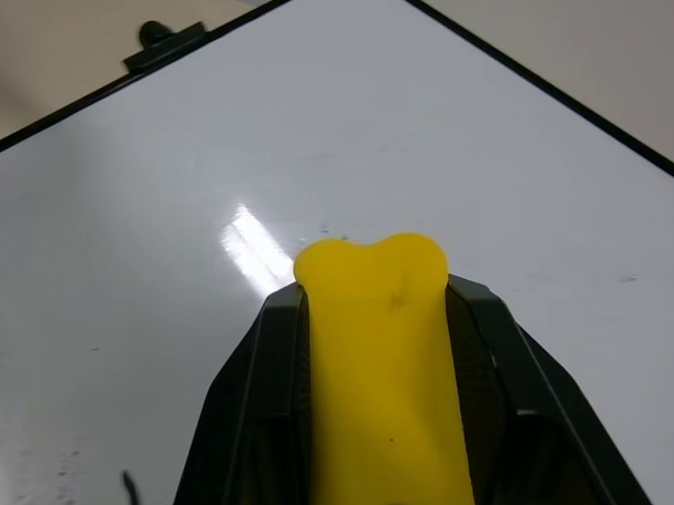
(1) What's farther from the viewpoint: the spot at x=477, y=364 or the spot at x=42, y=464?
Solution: the spot at x=42, y=464
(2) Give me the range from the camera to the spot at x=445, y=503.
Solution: 0.076 m
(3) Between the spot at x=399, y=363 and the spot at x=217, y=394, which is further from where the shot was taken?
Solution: the spot at x=399, y=363
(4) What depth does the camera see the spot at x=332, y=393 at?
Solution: 0.083 m
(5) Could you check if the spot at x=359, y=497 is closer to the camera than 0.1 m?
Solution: yes
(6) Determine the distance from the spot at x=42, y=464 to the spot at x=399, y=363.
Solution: 0.089 m
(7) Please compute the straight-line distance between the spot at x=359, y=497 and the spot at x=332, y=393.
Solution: 0.018 m
